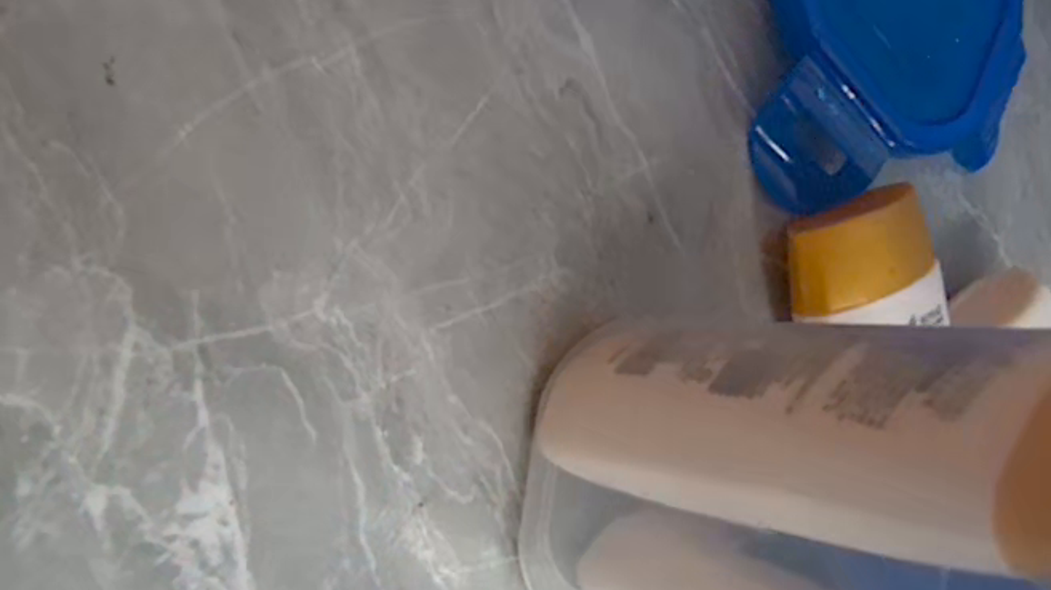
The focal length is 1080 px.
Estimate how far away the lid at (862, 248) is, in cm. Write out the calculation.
Real size ≈ 3.4 cm
Edge pixels: (789, 278), (924, 224)
Size in the image = √((924 - 789)² + (278 - 224)²) = 145 px
Distance from the camera = focal length × real size / size in the image = 1080 × 3.4 / 145 = 25.3 cm
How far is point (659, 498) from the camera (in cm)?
19.2
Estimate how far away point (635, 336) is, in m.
0.210
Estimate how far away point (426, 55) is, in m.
0.201
